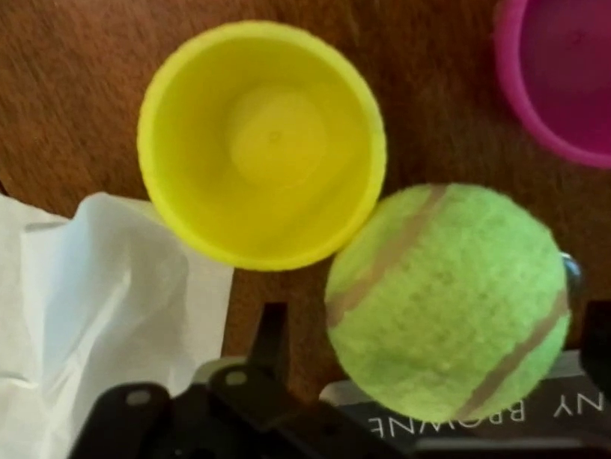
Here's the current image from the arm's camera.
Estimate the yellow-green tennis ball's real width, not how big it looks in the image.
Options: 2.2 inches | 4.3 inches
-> 2.2 inches
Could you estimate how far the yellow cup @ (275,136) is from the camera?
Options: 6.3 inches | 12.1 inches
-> 6.3 inches
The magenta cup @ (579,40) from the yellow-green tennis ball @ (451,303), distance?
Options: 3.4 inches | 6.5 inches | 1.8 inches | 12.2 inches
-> 3.4 inches
